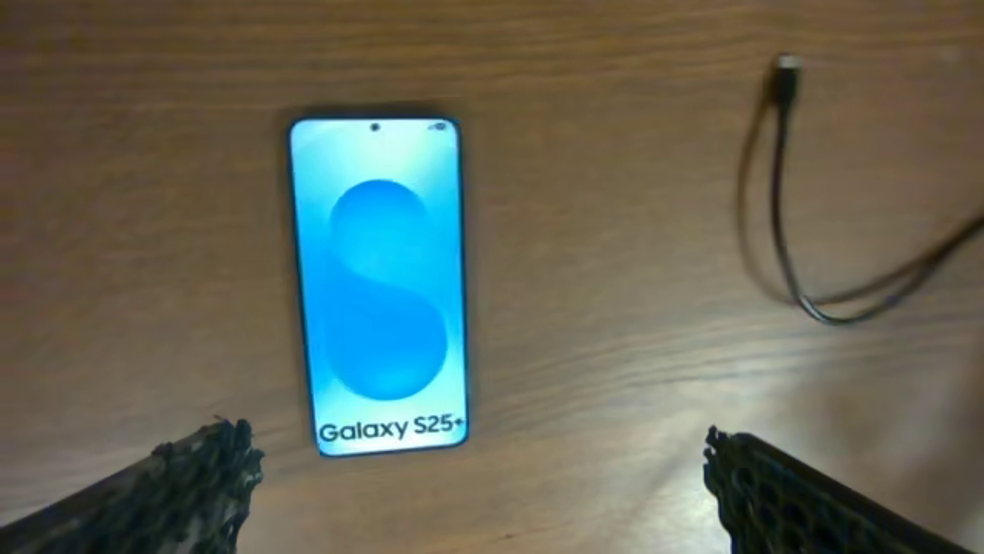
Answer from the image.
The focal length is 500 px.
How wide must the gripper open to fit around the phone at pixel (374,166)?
7.5 centimetres wide.
